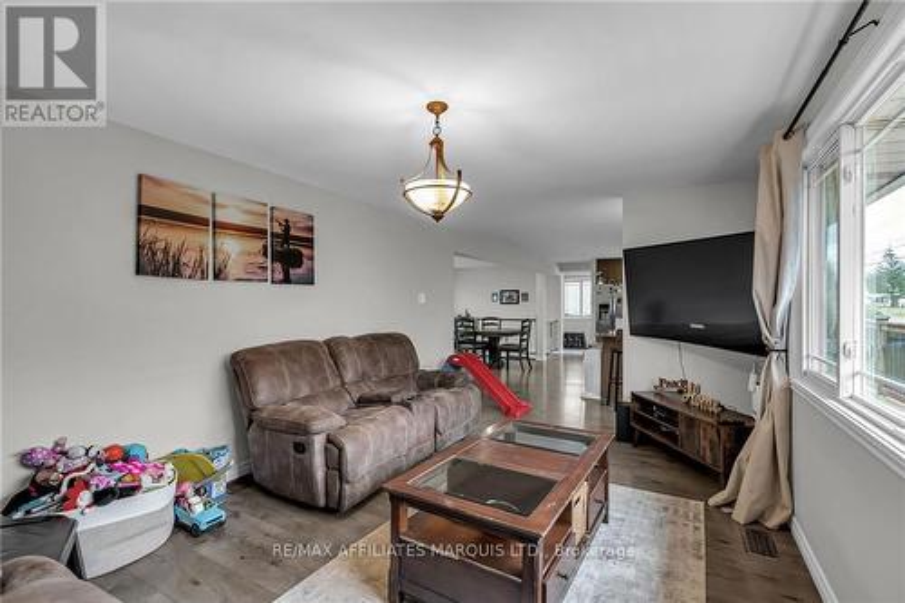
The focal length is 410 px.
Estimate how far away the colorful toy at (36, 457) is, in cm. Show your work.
Opposite edges: (18, 460), (58, 453)
Actual size ≈ 21.1 cm
Size in pixels = √((58 - 18)² + (460 - 453)²) = 41 px
Distance = focal length · actual size / size in pixels = 410 · 21.1 / 41 = 211.0 cm
